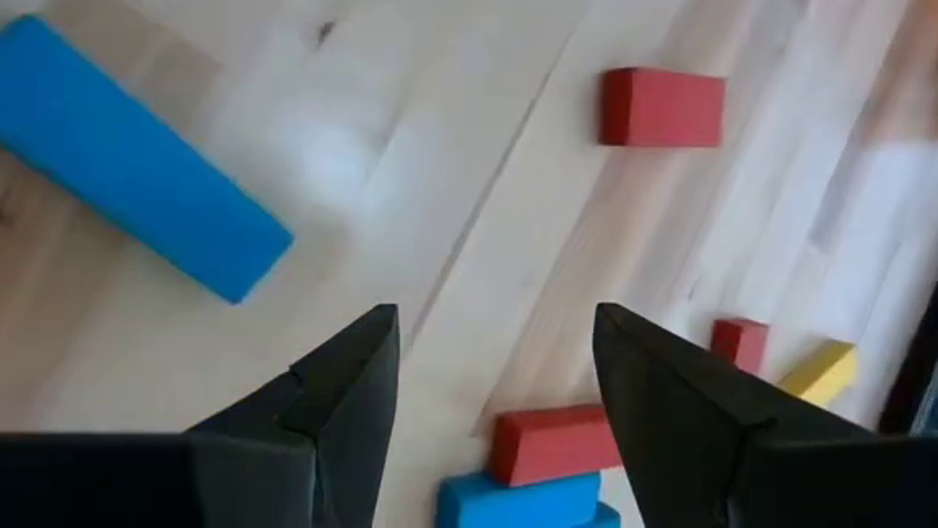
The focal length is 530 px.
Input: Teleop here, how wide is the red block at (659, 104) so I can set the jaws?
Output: Roughly 2.9 cm
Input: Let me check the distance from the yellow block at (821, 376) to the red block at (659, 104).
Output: Roughly 23.8 cm
